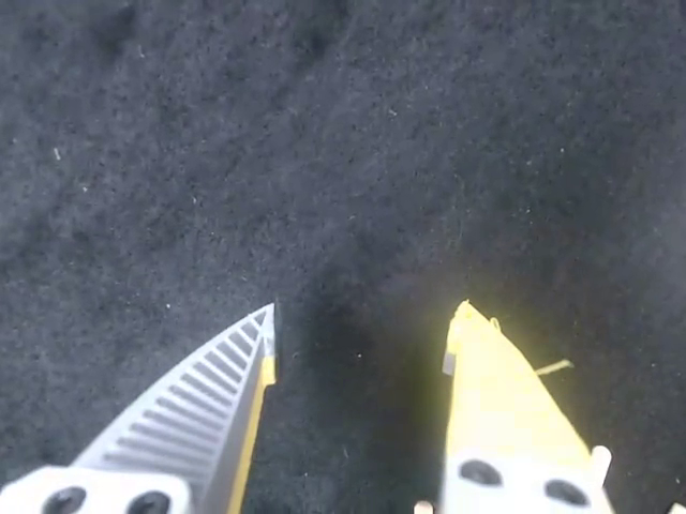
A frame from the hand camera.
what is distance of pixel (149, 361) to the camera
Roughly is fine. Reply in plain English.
I'd estimate 14 cm.
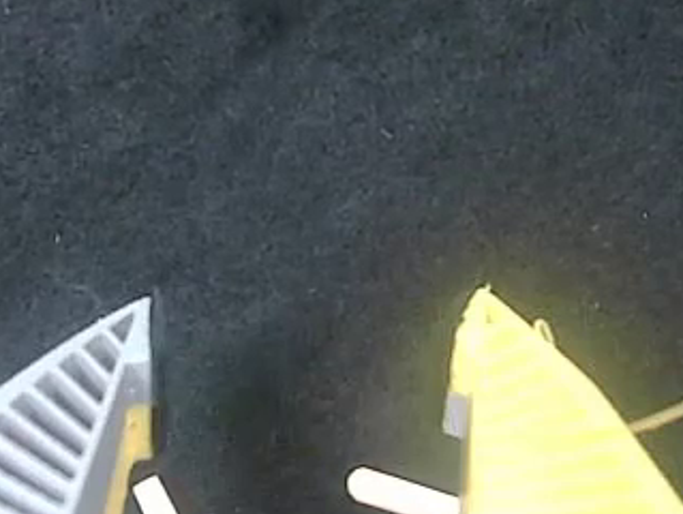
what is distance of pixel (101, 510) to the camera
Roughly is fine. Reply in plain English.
I'd estimate 10 cm.
